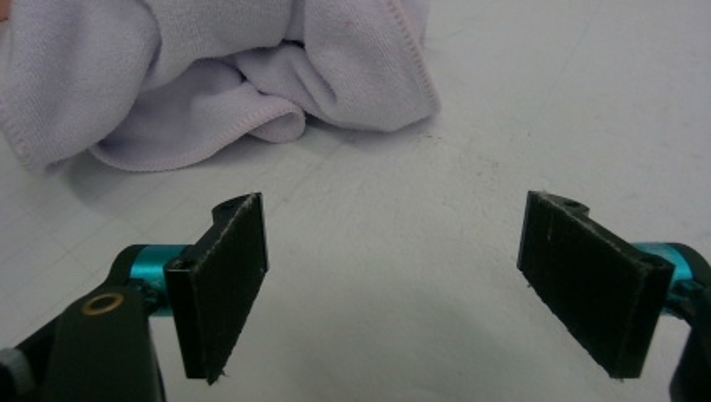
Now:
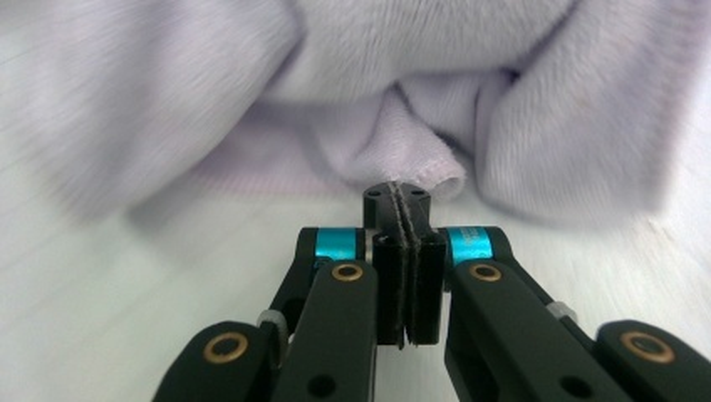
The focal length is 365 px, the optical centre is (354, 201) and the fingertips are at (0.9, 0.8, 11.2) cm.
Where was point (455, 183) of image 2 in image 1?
[293, 118]
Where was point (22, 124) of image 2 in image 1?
out of view
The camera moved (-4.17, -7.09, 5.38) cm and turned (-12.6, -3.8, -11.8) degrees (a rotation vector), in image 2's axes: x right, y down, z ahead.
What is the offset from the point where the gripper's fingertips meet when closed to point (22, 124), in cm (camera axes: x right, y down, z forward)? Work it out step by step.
Match in image 1: out of view, so can't triangulate
Depth by eye ≈ 14.3 cm
Right of the camera = (x − centre x) × depth / focal length = (22 − 354) × 14.3 / 365 = -13.0 cm
Down from the camera = (y − centre y) × depth / focal length = (124 − 201) × 14.3 / 365 = -3.0 cm
From the fingertips = (right, down, depth) − fingertips = (-13.0, -3.0, 14.3) − (0.9, 0.8, 11.2) = (-13.9, -3.8, 3.1) cm
If I closed now, would that point be between the fingertips? no
